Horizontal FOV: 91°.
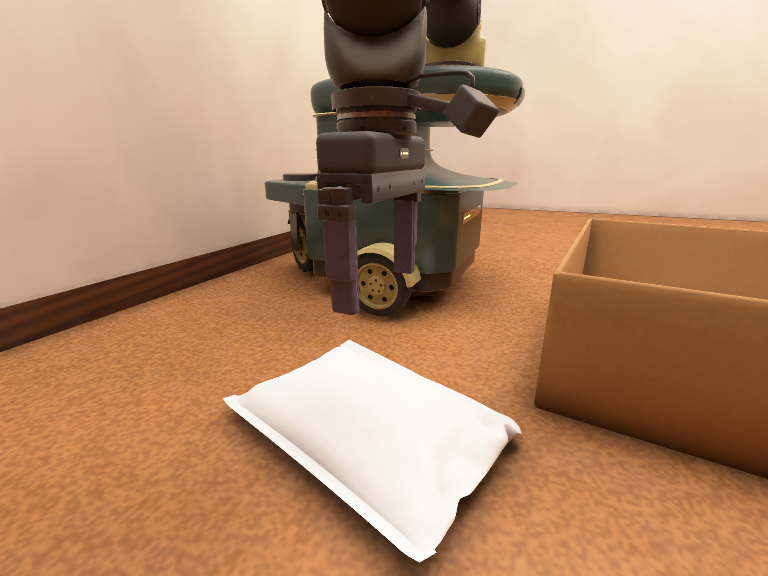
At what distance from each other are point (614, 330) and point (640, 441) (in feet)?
0.438

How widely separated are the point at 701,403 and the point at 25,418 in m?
0.766

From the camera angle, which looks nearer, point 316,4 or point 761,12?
point 316,4

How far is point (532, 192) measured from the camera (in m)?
2.230

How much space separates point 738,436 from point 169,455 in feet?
1.913

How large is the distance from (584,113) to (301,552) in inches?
92.09

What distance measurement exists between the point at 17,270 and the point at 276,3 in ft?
3.082

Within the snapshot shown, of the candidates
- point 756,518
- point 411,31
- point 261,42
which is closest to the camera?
point 411,31

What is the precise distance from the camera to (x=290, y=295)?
87.7 centimetres

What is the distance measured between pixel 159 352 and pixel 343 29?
56.5cm

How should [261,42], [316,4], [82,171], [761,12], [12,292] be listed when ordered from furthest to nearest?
1. [761,12]
2. [316,4]
3. [261,42]
4. [82,171]
5. [12,292]

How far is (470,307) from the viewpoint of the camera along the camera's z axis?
806 mm

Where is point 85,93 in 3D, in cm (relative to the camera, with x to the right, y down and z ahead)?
(-53.7, -35.0, 68.5)

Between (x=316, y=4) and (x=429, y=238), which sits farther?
(x=316, y=4)

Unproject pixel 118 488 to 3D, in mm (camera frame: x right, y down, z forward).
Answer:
(-256, 193, 367)

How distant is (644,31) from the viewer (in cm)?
181.8

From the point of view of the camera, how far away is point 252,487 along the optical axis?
36.8 centimetres

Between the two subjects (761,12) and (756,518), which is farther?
(761,12)

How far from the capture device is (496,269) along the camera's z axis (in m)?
1.077

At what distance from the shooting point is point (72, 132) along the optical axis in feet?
2.215

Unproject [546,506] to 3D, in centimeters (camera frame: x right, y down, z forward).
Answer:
(14.8, 19.9, 34.7)

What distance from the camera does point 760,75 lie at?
1.701 m

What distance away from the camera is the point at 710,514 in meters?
0.339
